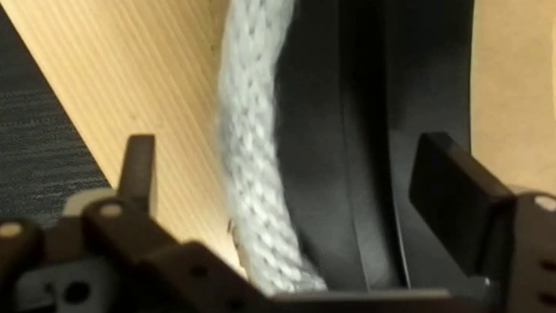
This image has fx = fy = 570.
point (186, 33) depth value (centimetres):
23.9
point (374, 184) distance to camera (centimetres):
18.5
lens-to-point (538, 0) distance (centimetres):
19.6
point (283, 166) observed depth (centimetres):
17.8
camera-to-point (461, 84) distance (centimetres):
17.7
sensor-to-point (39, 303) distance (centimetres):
10.6
